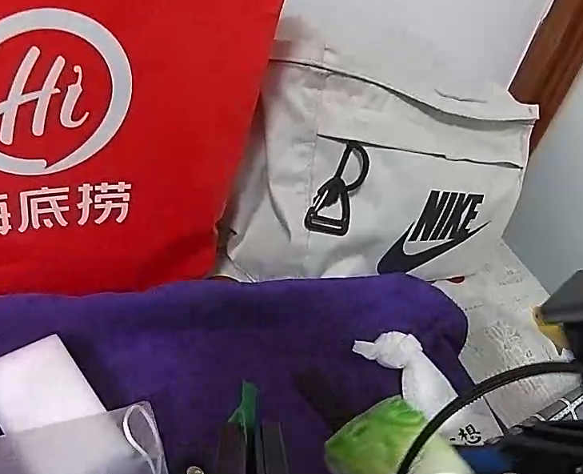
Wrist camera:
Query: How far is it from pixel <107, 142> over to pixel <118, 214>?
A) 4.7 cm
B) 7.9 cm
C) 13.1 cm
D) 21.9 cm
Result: A)
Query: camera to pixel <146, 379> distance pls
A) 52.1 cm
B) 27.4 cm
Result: B)
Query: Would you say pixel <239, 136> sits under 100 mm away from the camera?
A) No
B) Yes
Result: A)
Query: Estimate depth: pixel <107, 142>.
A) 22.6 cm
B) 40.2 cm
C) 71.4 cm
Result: A)
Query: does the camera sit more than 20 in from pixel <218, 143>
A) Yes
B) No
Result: B)
